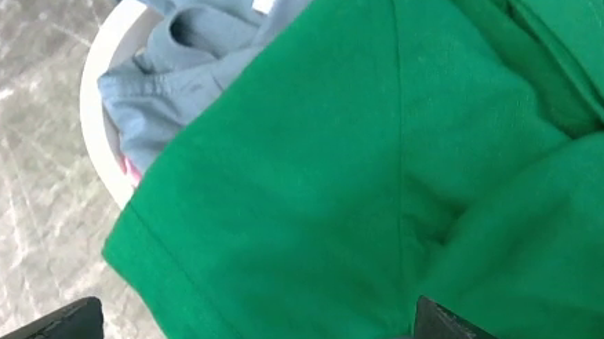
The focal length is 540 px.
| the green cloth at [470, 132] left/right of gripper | Right |
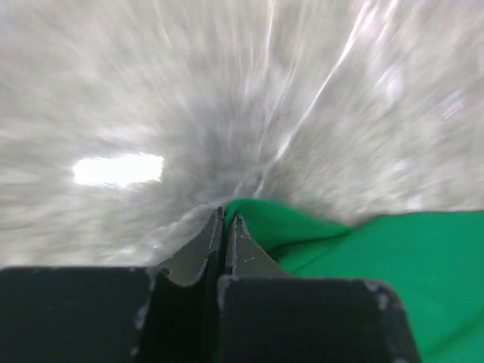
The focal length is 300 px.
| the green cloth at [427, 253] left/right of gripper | Right |
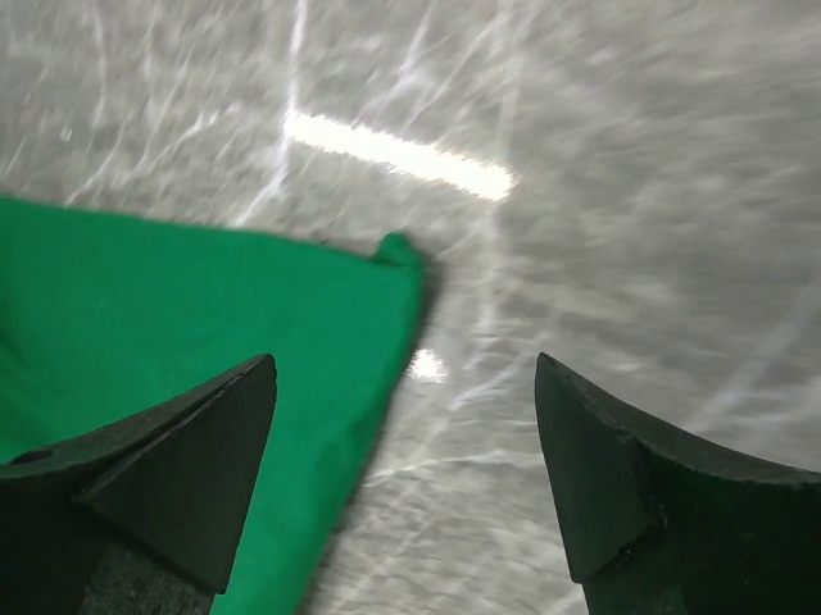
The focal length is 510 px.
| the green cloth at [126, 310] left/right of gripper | Left |
